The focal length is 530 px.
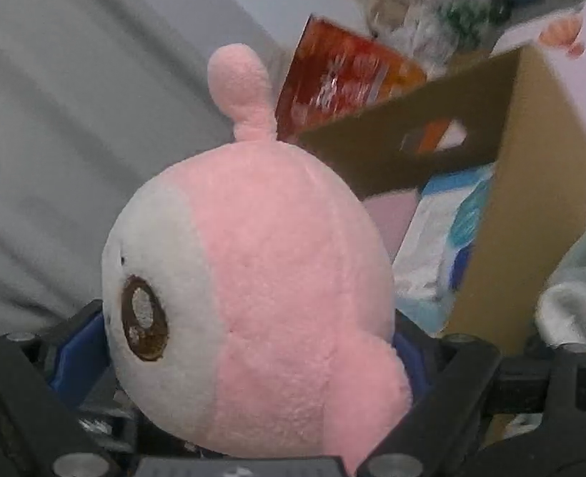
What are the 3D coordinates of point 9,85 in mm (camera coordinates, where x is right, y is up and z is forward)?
(-750, 399, 1232)

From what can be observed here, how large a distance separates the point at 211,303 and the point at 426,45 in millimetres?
1700

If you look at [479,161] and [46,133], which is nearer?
[479,161]

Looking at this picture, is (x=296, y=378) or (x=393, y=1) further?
(x=393, y=1)

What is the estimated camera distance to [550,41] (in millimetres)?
562

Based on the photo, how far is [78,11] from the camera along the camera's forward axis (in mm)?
1406

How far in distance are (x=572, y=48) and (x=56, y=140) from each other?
4.041 ft

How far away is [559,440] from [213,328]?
0.200ft

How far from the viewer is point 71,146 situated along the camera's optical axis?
1329mm

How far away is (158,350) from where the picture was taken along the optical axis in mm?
100

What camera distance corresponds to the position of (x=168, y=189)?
103 millimetres

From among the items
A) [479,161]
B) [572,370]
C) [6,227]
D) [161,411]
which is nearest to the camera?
[572,370]

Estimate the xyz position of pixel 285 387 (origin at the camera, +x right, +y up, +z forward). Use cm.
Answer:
(-0.1, -2.7, 9.3)

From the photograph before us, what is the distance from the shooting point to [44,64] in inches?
51.52

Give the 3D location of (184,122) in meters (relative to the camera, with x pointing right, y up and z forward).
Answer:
(-0.332, 0.354, 1.581)

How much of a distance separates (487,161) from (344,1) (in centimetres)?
149.9

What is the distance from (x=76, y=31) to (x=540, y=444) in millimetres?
1621

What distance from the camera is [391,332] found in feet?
0.349

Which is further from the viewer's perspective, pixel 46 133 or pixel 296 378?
pixel 46 133

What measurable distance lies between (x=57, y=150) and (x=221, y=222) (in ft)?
4.491

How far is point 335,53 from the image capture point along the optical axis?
1.497m

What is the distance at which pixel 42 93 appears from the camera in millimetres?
1293

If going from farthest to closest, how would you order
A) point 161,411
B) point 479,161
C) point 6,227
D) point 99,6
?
point 99,6, point 6,227, point 479,161, point 161,411
